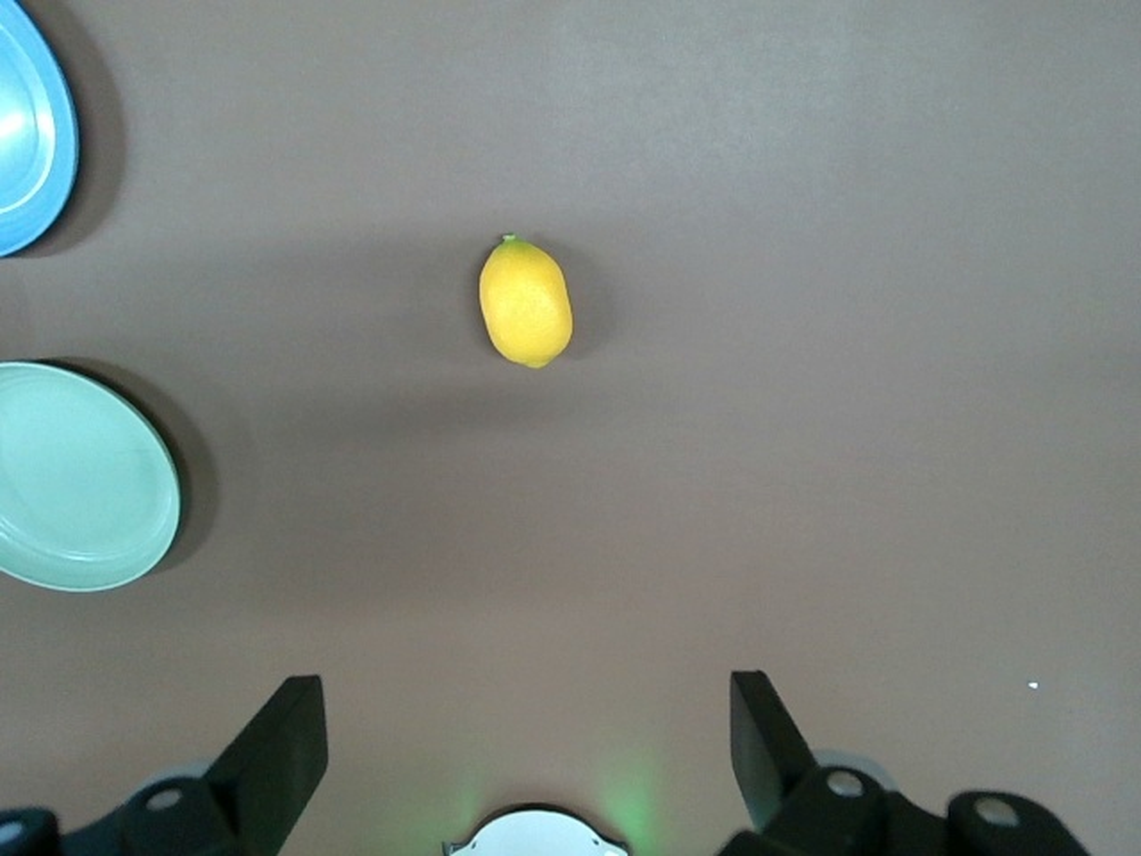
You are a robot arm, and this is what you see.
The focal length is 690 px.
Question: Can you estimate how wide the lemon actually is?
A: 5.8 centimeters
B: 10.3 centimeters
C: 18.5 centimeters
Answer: A: 5.8 centimeters

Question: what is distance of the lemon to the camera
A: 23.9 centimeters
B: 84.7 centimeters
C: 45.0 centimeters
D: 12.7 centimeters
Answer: C: 45.0 centimeters

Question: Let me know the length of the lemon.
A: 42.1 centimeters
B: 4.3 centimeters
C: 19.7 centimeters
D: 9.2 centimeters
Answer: D: 9.2 centimeters

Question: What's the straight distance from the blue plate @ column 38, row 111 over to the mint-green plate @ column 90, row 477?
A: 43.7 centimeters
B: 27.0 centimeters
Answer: B: 27.0 centimeters

